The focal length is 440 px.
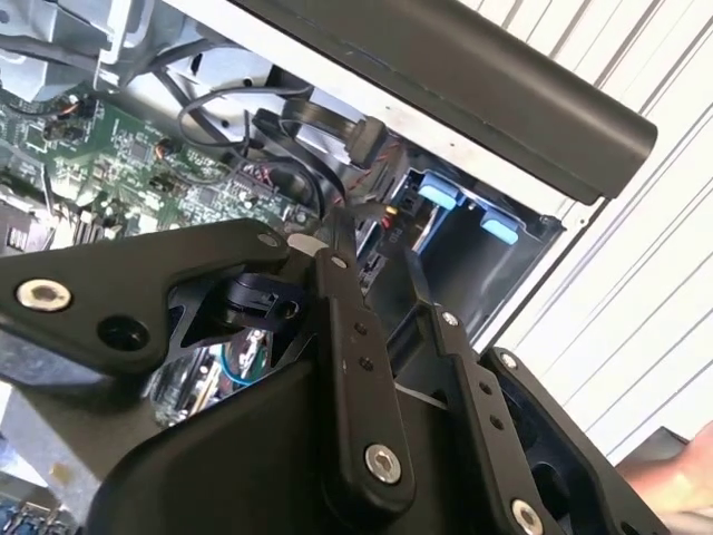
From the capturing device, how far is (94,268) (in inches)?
2.95

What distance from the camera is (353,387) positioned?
77mm

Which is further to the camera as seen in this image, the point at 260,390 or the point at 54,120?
the point at 54,120

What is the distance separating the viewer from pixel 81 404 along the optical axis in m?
0.065

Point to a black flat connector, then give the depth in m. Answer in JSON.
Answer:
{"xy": [363, 140], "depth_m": 0.135}

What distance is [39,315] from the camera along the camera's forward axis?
63mm

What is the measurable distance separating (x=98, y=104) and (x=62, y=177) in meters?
0.070

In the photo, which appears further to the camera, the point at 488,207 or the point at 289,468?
the point at 488,207

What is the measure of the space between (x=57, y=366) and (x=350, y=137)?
101 millimetres

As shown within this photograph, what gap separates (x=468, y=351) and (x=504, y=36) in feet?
0.387

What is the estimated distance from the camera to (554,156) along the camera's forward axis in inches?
6.56

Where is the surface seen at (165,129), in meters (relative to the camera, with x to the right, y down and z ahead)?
(-0.145, -0.104, 0.336)

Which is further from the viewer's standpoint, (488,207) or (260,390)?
(488,207)

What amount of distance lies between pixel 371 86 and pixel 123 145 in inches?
9.88

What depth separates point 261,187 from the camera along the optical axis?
33.2 centimetres

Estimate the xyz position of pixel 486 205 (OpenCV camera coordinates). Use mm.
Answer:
(58, -26, 194)

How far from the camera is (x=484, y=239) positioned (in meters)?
0.257

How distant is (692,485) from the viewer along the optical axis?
558mm
